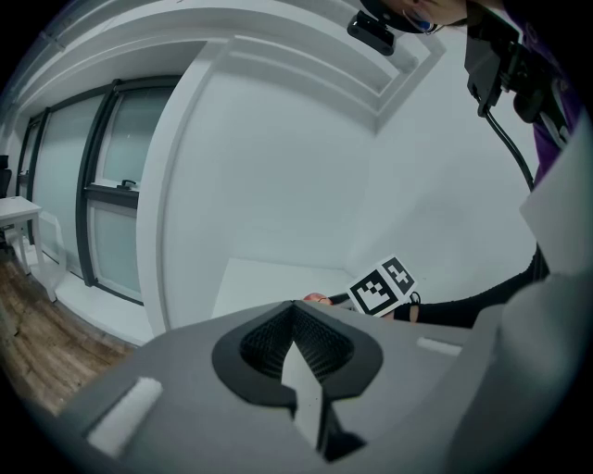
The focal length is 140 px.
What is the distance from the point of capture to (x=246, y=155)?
0.512 m

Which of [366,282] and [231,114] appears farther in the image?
[231,114]

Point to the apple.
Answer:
(315,299)

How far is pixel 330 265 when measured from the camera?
74.6cm

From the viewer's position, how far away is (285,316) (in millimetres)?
95

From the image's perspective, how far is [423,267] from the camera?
1.260ft

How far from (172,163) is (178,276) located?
497mm

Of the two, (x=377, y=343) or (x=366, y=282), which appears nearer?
(x=377, y=343)

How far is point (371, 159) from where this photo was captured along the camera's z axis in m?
0.689

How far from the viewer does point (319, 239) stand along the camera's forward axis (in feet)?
2.267

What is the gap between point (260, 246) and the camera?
0.613 metres

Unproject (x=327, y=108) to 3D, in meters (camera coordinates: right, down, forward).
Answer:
(0.165, -0.645, 0.556)

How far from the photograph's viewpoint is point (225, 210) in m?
0.538

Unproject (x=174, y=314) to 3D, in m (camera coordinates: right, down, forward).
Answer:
(-0.638, 0.421, 0.545)

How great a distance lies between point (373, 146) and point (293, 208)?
62.0 centimetres

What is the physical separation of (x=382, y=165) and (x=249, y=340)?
0.853 meters

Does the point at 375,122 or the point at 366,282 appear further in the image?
the point at 375,122

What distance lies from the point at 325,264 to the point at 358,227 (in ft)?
0.896
